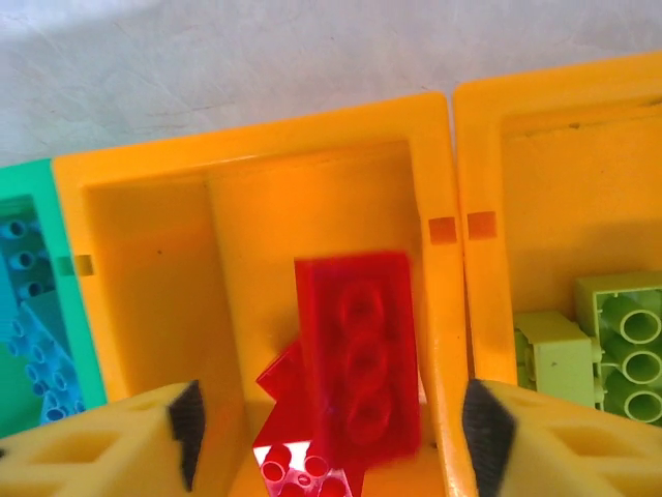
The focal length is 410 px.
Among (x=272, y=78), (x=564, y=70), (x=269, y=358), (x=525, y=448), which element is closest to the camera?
(x=525, y=448)

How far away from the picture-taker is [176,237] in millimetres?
165

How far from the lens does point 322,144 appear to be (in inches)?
4.20

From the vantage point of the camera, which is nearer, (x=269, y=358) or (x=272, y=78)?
(x=272, y=78)

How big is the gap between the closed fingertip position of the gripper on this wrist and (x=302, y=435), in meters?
0.059

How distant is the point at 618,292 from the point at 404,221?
83mm

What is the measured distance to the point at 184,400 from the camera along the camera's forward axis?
0.085 m

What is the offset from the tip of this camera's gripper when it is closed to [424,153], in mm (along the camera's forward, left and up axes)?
(8, -23, 59)

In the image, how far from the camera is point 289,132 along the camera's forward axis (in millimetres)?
108

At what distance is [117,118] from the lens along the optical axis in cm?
20.3

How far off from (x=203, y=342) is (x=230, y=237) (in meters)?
0.050

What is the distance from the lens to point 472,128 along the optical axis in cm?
9.6

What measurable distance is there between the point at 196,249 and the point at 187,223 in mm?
12

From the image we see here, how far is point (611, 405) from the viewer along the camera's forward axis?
0.150 metres

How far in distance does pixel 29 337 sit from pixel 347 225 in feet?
0.494

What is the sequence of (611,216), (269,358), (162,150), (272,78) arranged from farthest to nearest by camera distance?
(269,358) > (272,78) > (611,216) > (162,150)

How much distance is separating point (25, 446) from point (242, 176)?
140 mm

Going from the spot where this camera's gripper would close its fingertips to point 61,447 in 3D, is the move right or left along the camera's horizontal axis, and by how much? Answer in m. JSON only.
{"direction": "left", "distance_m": 0.046}

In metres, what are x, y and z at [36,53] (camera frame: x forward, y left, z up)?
(0.206, 0.148, 0.101)

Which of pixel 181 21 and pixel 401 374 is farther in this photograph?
pixel 181 21

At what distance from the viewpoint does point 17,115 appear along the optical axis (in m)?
0.216

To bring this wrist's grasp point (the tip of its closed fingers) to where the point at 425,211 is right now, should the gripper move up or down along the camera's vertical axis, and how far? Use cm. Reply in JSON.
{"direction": "up", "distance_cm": 4.5}

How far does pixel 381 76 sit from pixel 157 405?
0.151 metres

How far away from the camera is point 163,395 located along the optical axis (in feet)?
0.270

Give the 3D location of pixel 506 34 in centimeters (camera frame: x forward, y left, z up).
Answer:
(15.8, -7.1, 8.5)

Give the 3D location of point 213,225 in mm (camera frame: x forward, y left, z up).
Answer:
(195, 54, 12)

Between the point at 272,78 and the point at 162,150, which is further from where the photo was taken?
the point at 272,78
